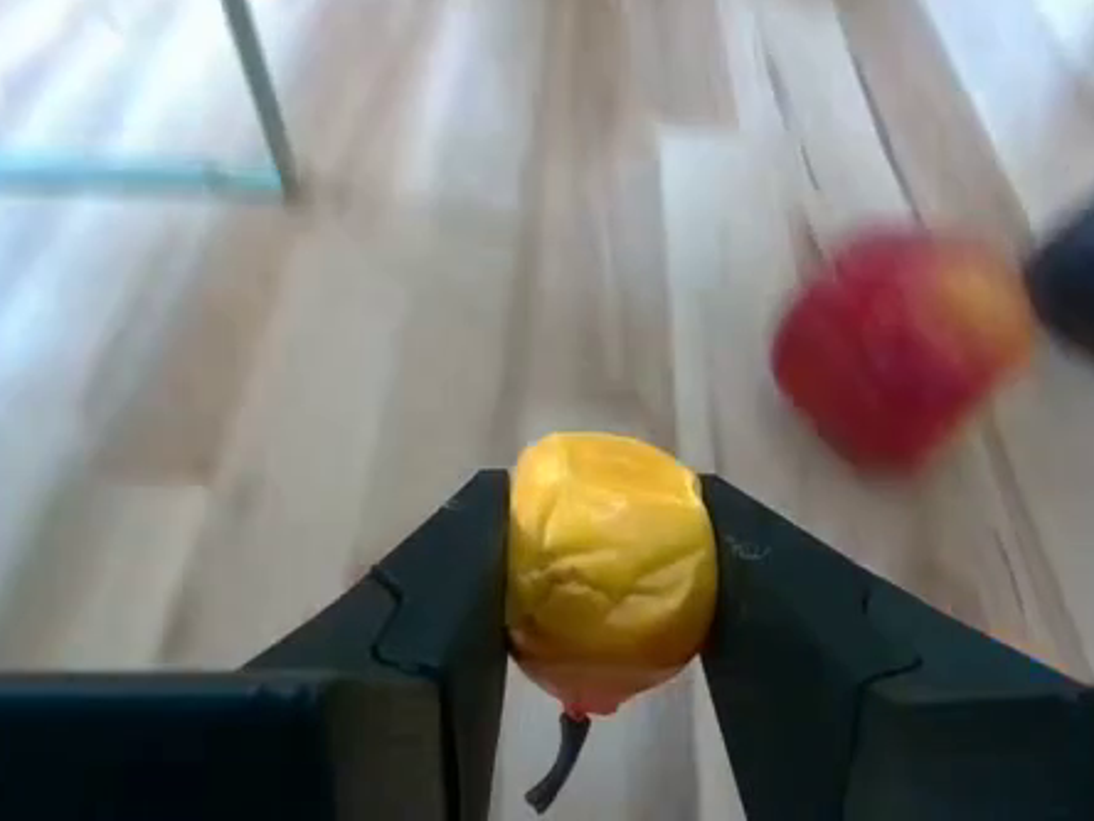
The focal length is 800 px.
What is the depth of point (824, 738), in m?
0.065
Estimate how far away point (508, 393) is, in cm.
24.7
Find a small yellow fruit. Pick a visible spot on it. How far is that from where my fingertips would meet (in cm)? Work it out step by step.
Where the fingertips would meet: pixel (598, 523), depth ≈ 11.0 cm
Small yellow fruit: pixel (607, 533), depth ≈ 8.9 cm
Forward = object depth - fingertip depth = 8.9 - 11.0 = -2.1 cm
Right of the fingertips ≈ -0.1 cm
Down from the fingertips ≈ -0.2 cm
Distance = √(forward² + right² + down²) = √((-2.1)² + (-0.1)² + (-0.2)²) = 2.1 cm
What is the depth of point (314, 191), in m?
0.310
